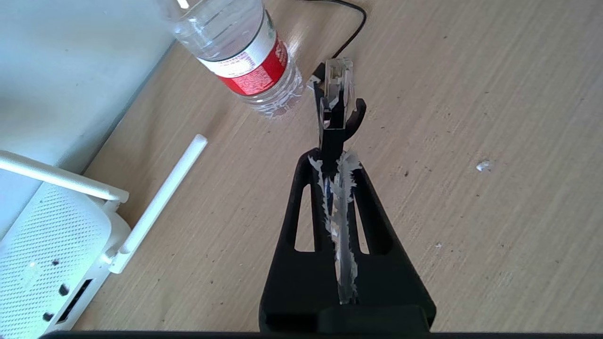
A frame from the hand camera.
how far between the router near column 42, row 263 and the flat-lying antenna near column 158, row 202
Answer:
Roughly 6.0 inches
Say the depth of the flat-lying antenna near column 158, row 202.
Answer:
Roughly 12.7 inches
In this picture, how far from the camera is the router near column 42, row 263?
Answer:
Roughly 13.1 inches
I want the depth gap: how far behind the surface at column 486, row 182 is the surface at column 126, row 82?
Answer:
Roughly 4.4 inches
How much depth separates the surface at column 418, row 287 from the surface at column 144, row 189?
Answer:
Roughly 11.1 inches
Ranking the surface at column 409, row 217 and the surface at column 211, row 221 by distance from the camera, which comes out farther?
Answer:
The surface at column 211, row 221
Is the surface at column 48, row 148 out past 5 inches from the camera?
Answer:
Yes
